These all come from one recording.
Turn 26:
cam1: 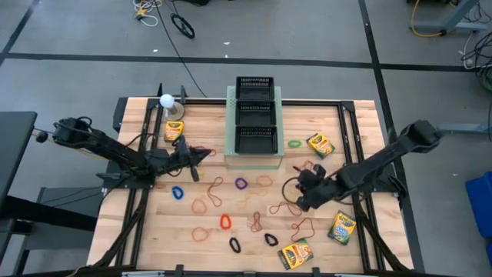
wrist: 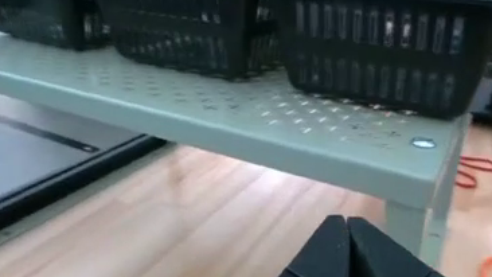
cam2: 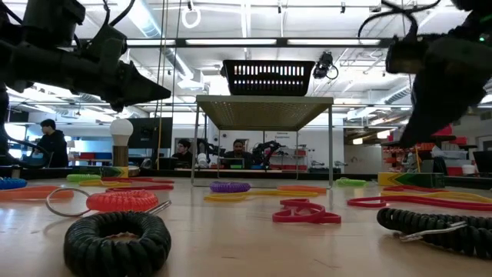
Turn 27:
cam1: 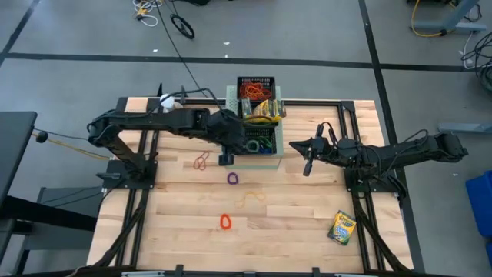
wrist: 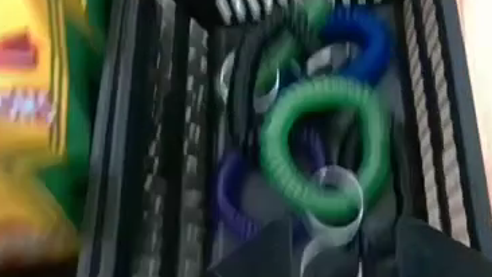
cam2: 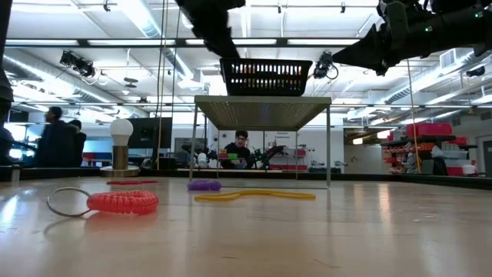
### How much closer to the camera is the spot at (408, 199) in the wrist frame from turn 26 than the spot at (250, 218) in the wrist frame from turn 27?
0.026 m

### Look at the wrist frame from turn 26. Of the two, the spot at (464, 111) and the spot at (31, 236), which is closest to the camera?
The spot at (464, 111)

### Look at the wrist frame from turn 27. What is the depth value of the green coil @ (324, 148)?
0.167 m

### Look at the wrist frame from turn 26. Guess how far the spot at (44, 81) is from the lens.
0.235 m

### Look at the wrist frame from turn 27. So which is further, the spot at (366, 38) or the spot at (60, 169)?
The spot at (366, 38)

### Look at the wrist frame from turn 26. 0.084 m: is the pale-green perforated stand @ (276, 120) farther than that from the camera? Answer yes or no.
Yes

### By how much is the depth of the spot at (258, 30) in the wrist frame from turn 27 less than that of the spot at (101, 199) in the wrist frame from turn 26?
0.243 m

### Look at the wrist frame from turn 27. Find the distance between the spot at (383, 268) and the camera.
0.151 m

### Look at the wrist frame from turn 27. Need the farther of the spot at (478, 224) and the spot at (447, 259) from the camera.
The spot at (478, 224)

